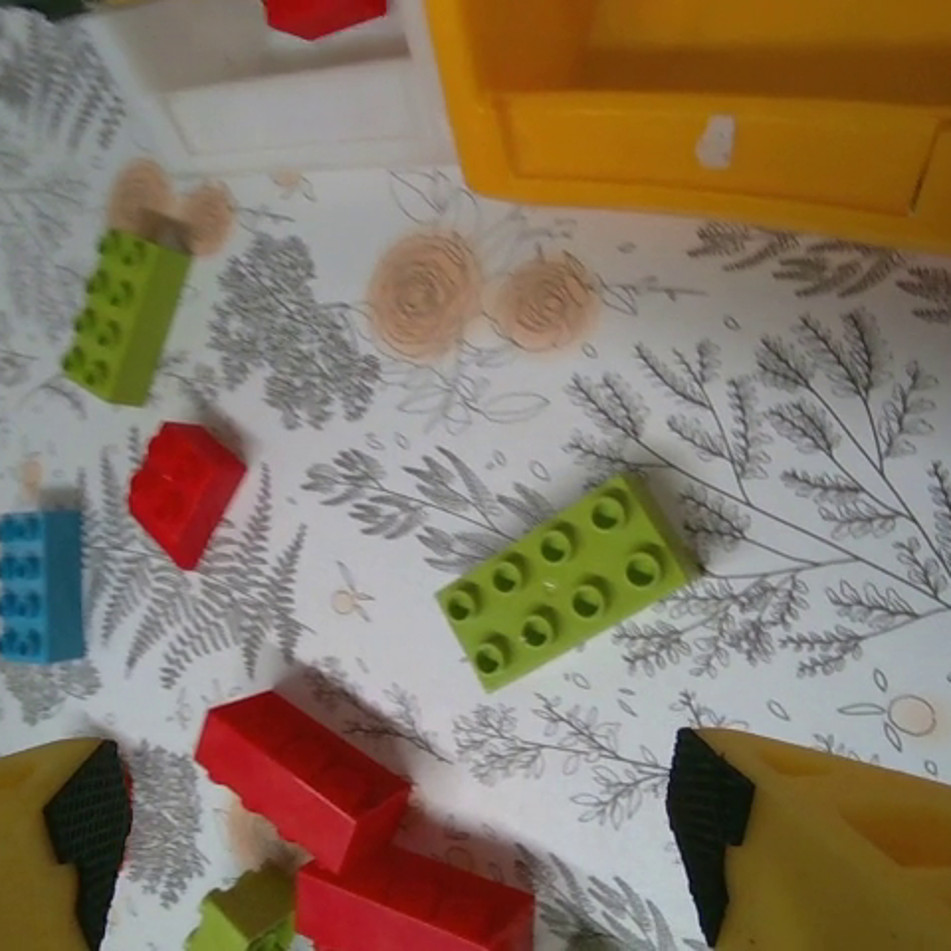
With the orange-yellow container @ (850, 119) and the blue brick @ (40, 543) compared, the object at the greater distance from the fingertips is the blue brick.
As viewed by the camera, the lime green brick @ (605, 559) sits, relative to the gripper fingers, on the right.
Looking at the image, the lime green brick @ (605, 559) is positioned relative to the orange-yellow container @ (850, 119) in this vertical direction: down.
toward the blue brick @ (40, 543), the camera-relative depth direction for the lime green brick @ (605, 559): farther
